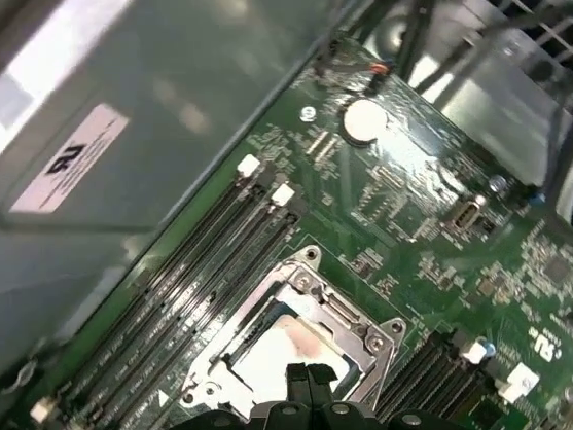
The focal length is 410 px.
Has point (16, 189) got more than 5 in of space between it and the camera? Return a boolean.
False
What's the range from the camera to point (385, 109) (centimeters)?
Approximately 20.5 cm.
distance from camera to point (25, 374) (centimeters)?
17.9 cm or so.
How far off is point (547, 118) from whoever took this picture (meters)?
Roughly 0.220 m.
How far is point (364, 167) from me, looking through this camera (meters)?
0.204 m or so.
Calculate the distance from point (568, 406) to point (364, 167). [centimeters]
I get 15.8 cm.
